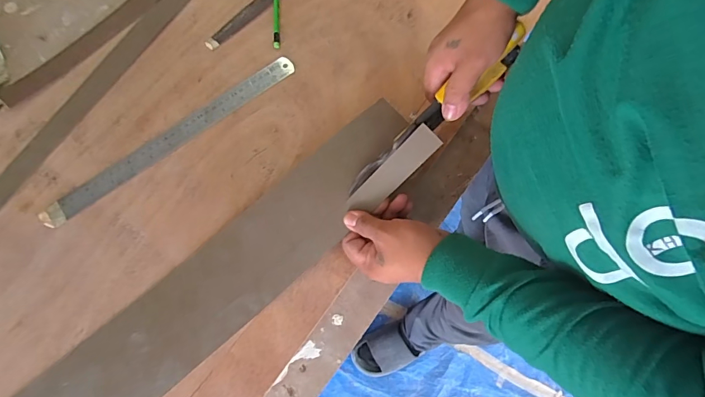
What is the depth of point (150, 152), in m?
0.485
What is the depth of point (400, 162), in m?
0.424
